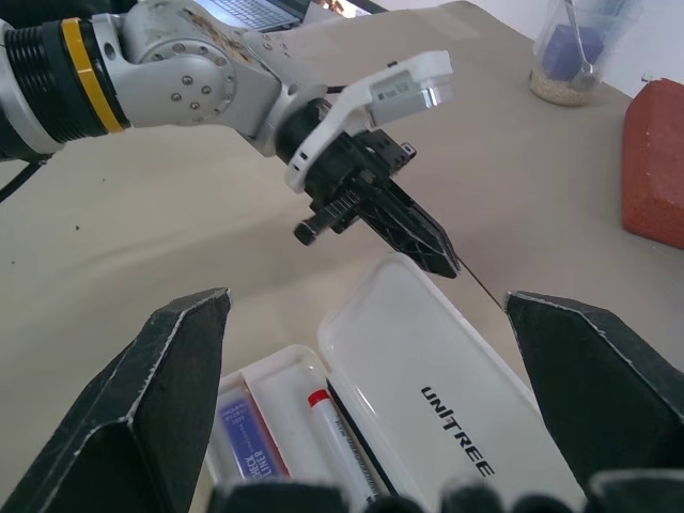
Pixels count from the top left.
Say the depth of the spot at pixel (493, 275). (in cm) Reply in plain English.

About 35.9 cm.

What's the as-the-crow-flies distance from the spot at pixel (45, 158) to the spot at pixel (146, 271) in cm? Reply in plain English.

approx 12.0 cm

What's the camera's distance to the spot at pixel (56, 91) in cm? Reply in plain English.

Its depth is about 20.3 cm.

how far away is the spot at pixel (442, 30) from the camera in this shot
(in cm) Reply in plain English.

The camera is 69.9 cm from the spot at pixel (442, 30).

